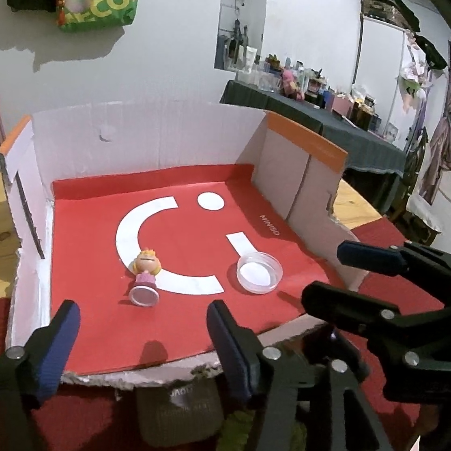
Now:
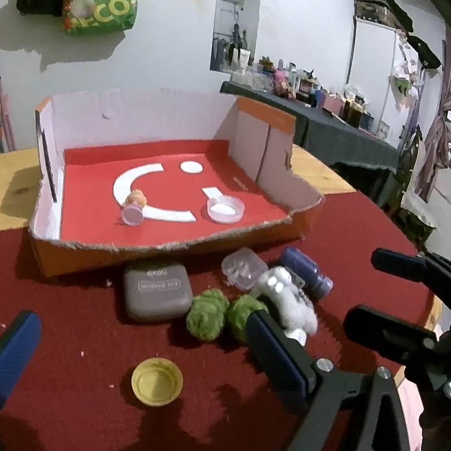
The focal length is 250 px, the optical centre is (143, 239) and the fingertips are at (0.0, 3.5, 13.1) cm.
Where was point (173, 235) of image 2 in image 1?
[197, 320]
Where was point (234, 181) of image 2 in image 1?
[262, 221]
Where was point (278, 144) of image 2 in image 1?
[320, 181]
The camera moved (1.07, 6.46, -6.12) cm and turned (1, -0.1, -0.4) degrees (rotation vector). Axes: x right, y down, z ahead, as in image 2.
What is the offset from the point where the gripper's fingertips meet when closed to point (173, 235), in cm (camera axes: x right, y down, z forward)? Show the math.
Match in image 1: (197, 320)
Lens distortion: small
With the camera's turn undone = (197, 320) rotated by (-1, 0.1, 0.4) degrees = (197, 325)
Disparity in y = 325 − 235 = 90 px
Pixels from centre = 325 − 239 = 86 px
Depth = (focal length × move down − pixels from centre × move ahead) ÷ disparity = (250 × 6.46 − 86 × (-6.12)) ÷ 90 = (1615 − (-526.32)) ÷ 90 = 2141.32 ÷ 90 = 23.8 cm
Right of the camera = (x − centre x) × depth ÷ focal length = (173 − 143) × 23.8 ÷ 250 = 2.9 cm
Down from the camera = (y − centre y) × depth ÷ focal length = (235 − 239) × 23.8 ÷ 250 = -0.4 cm
Offset = (right, down, depth) − fingertips = (2.9, -0.4, 23.8) − (0.0, 3.5, 13.1) = (2.9, -3.9, 10.7) cm
Between the fingers? no
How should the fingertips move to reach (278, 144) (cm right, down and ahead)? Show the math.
Match in image 1: (320, 181)
Lens distortion: too large to triangulate
Estimated depth ≈ 26.4 cm
Right of the camera ≈ 17.0 cm
Down from the camera ≈ -12.0 cm
Offset = (right, down, depth) − fingertips = (17.0, -12.0, 26.4) − (0.0, 3.5, 13.1) = (17.0, -15.5, 13.3) cm
Between the fingers? no
